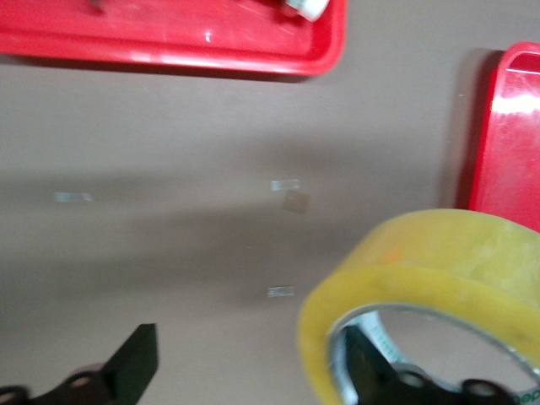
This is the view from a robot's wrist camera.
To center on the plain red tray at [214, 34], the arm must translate left.
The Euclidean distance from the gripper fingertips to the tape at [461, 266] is 10.1 centimetres.
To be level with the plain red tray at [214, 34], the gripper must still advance 16.4 centimetres.
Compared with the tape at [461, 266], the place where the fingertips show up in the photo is lower.
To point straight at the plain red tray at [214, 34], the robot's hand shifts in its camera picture up.
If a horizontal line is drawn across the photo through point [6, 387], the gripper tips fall above it.
